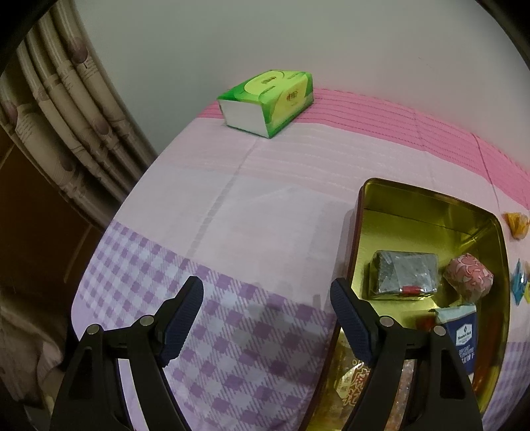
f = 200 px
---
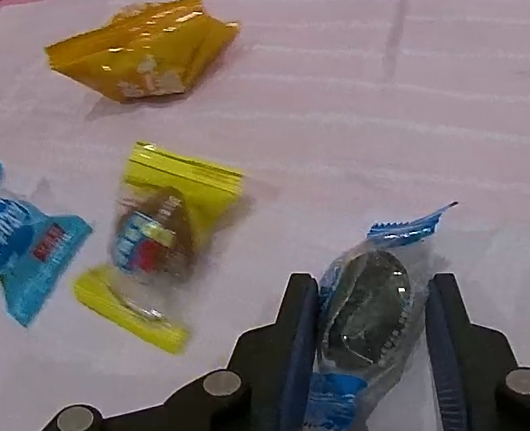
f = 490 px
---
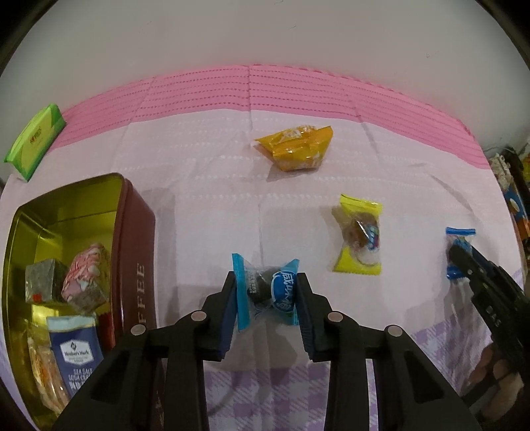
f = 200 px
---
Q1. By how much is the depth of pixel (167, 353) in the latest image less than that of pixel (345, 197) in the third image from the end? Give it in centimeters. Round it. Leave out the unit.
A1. 14

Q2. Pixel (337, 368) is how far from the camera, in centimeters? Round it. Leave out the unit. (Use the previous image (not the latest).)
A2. 10

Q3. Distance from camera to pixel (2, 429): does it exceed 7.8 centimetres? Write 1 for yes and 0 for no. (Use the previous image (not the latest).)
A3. 1

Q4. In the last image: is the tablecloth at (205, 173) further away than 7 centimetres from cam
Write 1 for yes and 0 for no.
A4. 1

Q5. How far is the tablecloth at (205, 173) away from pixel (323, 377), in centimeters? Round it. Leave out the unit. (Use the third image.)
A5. 18

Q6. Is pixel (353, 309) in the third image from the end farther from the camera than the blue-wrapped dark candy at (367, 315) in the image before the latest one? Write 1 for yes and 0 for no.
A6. 0

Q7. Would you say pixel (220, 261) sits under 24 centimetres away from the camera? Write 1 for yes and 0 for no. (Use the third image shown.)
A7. 1

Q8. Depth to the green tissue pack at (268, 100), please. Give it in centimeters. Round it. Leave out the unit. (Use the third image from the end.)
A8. 23

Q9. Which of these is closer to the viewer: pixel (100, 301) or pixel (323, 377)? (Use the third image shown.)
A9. pixel (100, 301)

